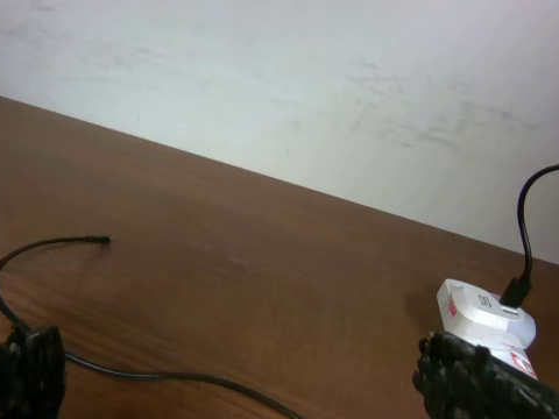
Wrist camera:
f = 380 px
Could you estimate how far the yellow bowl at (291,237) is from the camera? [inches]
This image doesn't seem to have a yellow bowl in it.

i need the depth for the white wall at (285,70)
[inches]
Depth: 22.5 in.

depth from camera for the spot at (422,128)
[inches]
I'd estimate 22.6 in.

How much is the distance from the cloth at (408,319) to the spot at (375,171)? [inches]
I can't tell, because I don't see any cloth.

